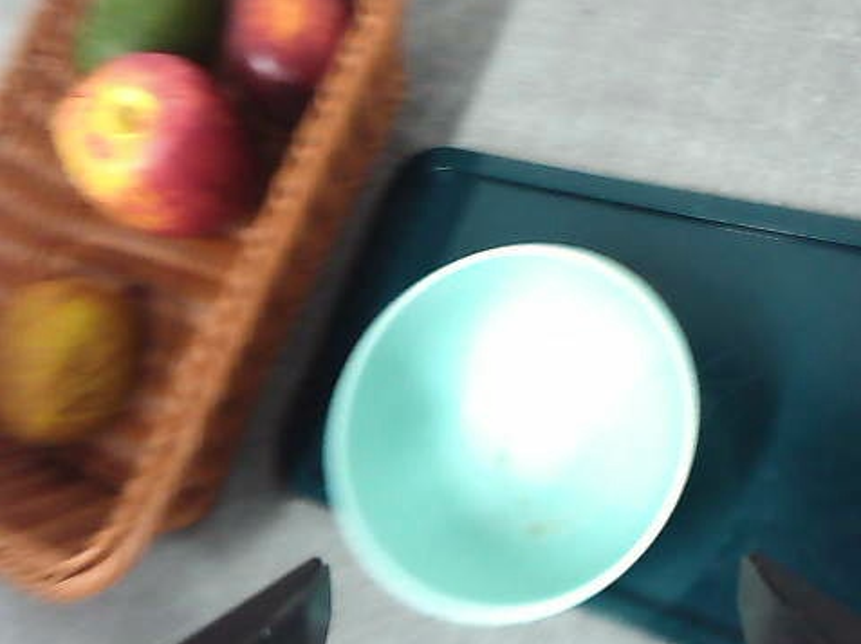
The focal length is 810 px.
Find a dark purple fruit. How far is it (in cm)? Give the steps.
Location: (284, 26)
Opposite edges: (232, 15), (344, 34)
Span in the image = √((344 − 232)² + (34 − 15)²) = 114 px
Physical span ≈ 4.7 cm
Depth = focal length × physical span / span in the image = 810 × 4.7 / 114 = 33.4 cm
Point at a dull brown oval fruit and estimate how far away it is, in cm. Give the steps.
Location: (58, 358)
Opposite edges: (51, 444), (72, 279)
Span in the image = √((72 − 51)² + (444 − 279)²) = 166 px
Physical span ≈ 6.8 cm
Depth = focal length × physical span / span in the image = 810 × 6.8 / 166 = 33.2 cm
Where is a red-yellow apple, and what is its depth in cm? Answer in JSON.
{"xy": [148, 141], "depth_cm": 31.8}
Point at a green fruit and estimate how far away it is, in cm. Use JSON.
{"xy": [154, 2], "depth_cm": 35.0}
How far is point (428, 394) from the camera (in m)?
0.306
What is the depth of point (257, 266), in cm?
30.1
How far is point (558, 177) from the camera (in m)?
0.338
